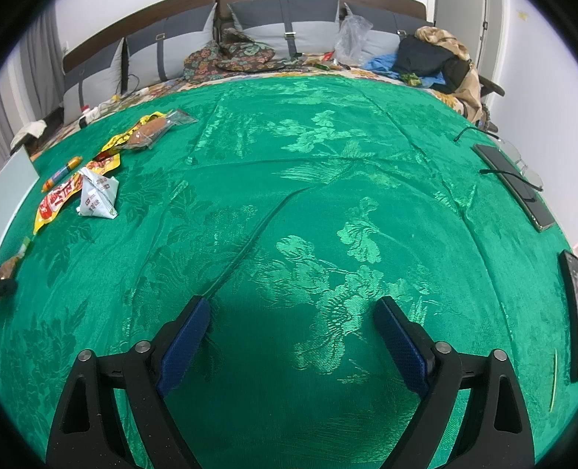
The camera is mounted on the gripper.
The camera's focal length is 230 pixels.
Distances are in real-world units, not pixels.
Now find how far the spot at <225, 48> is from the spot at <249, 220>. No need to be exact.

1190 mm.

From the camera's point of view, is the spot at <353, 77> or the spot at <110, 211> farther away?

The spot at <353, 77>.

If I'm looking through this camera, how far away is the spot at <203, 290>? No need to be exact.

122 mm.

What's the z-distance of the spot at <406, 129> from the camera? No need to be exact.

249 mm.

